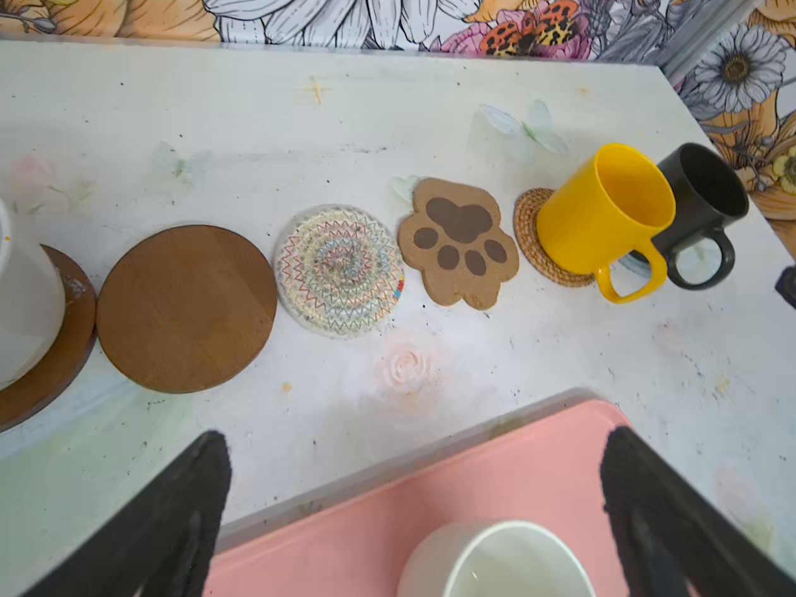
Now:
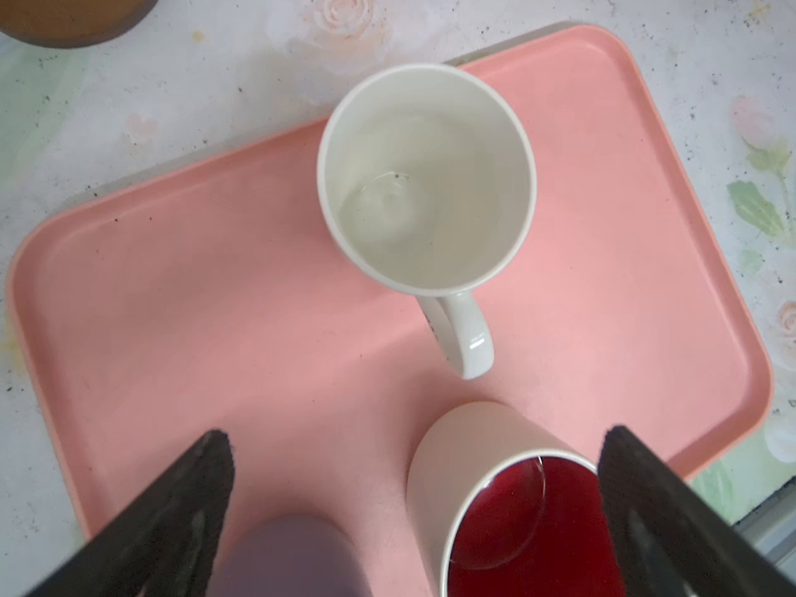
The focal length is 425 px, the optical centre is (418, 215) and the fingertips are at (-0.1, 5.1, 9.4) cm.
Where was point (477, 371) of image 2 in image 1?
out of view
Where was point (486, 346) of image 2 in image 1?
out of view
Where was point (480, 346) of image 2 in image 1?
out of view
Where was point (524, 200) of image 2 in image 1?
out of view
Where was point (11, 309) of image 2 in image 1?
out of view
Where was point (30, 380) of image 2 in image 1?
out of view
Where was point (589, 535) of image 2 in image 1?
out of view
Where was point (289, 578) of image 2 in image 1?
out of view
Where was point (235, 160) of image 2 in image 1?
[304, 527]
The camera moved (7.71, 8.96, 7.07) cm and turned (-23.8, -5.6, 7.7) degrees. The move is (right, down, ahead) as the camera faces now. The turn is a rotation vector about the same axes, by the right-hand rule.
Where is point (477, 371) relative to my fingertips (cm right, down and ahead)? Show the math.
In image 1: out of view, so can't triangulate
Estimated depth: about 16.6 cm
Right of the camera: about 2.3 cm
Down from the camera: about 5.7 cm
Offset = (right, down, depth) - fingertips = (2.3, 5.7, 16.6) - (-0.1, 5.1, 9.4) = (2.4, 0.6, 7.2) cm
If I closed now, would that point be between the fingertips? no
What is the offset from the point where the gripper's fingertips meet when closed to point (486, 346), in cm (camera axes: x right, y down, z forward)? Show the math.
In image 1: out of view, so can't triangulate
Estimated depth: about 16.4 cm
Right of the camera: about 2.6 cm
Down from the camera: about 4.8 cm
Offset = (right, down, depth) - fingertips = (2.6, 4.8, 16.4) - (-0.1, 5.1, 9.4) = (2.7, -0.3, 7.0) cm
If I closed now, would that point be between the fingertips? no
